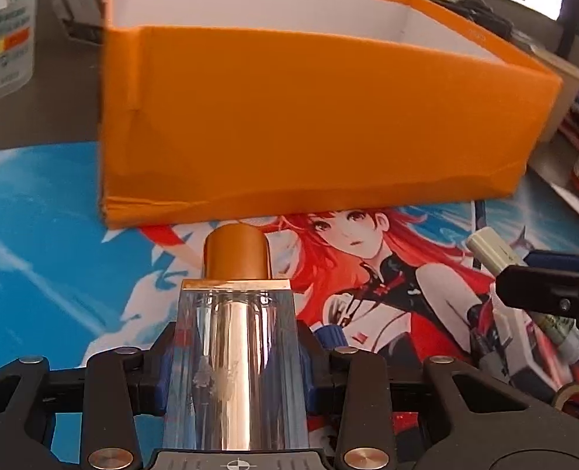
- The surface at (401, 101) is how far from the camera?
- 208 mm
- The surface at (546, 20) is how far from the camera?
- 554 mm
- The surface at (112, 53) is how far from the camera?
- 148 mm
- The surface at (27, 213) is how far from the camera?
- 201 mm
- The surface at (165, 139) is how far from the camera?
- 181 mm
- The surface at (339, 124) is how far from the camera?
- 205 mm
